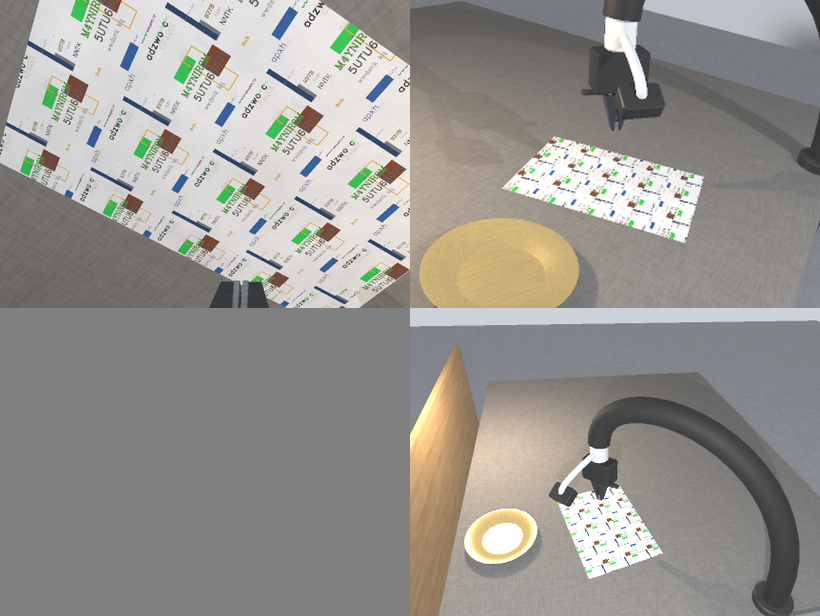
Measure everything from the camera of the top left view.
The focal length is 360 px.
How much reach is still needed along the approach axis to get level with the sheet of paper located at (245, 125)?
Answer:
10.9 centimeters ahead.
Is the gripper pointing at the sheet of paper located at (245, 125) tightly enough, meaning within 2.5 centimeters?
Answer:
yes
